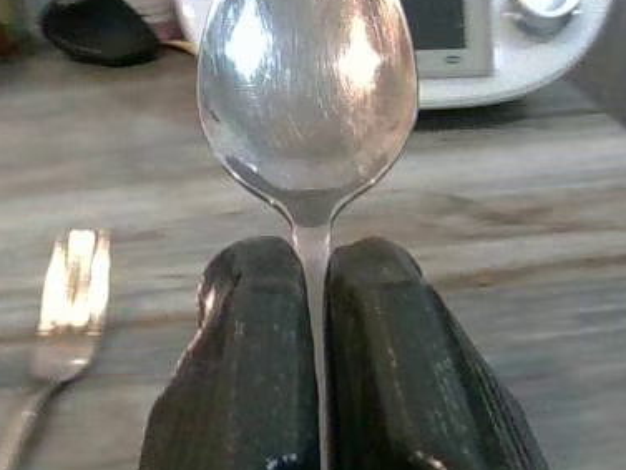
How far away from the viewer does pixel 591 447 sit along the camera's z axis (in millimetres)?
189

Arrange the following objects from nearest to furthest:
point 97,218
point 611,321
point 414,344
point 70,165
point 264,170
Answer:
point 414,344
point 264,170
point 611,321
point 97,218
point 70,165

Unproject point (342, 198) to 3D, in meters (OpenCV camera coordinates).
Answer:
(0.005, -0.006, 0.117)

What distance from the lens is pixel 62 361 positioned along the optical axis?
222 mm

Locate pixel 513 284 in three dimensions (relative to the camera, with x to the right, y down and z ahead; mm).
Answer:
(76, 19, 263)

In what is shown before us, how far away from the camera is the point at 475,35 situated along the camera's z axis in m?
0.401

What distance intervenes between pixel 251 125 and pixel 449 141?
0.293 meters

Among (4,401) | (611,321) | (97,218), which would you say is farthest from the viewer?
(97,218)

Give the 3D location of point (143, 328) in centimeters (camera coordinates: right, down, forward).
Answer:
(-6.2, 3.4, 23.9)

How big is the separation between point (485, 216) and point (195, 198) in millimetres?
140

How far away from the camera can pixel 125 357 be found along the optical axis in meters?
0.224

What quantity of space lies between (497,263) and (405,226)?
4.6cm

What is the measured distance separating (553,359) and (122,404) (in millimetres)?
139

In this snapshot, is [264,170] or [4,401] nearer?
[264,170]

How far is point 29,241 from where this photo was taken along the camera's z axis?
11.76 inches

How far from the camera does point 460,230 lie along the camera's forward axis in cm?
30.3

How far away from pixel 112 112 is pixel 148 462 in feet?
1.429

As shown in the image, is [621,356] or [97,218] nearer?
[621,356]

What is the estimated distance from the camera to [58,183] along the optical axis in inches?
14.14

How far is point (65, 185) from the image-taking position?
0.356m

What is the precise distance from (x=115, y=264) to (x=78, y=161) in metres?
0.132

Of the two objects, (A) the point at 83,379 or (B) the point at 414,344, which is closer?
(B) the point at 414,344

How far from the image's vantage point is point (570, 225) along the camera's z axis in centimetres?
30.4
